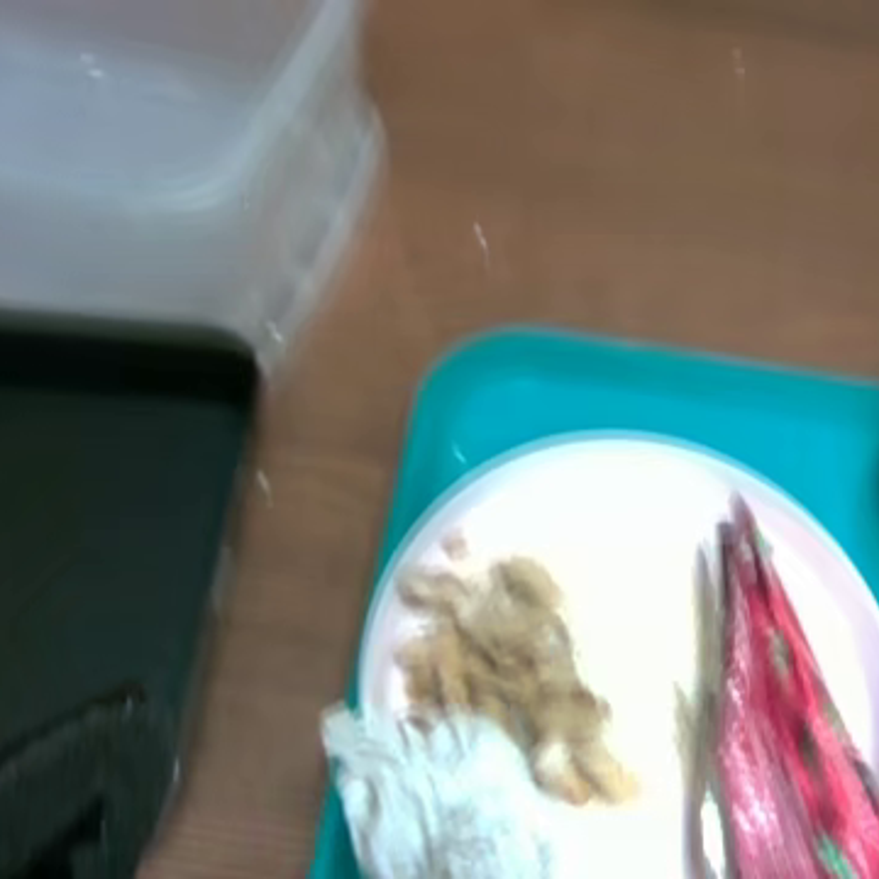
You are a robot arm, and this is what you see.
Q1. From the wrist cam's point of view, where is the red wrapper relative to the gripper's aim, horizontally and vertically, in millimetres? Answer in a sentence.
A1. Move 75 millimetres right and 128 millimetres down.

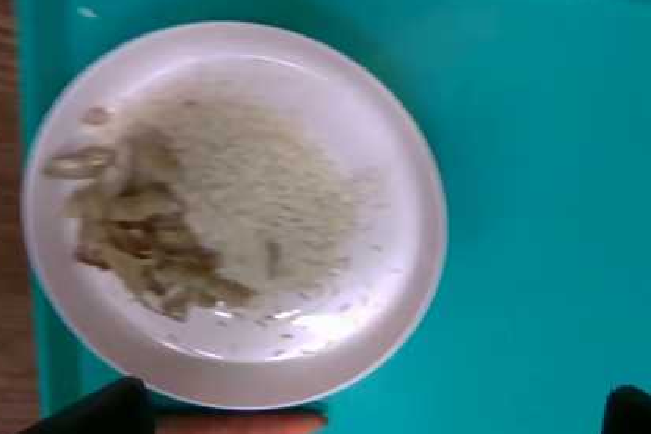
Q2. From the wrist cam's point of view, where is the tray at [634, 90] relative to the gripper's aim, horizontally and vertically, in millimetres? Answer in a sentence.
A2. Move 124 millimetres right and 23 millimetres up.

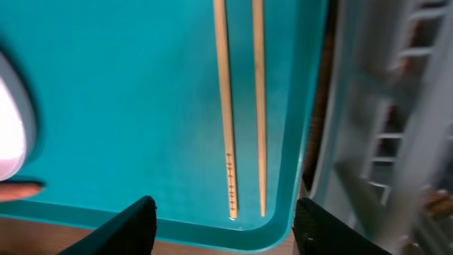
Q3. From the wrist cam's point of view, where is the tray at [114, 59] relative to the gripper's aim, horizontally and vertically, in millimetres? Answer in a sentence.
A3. Move 83 millimetres left and 46 millimetres up.

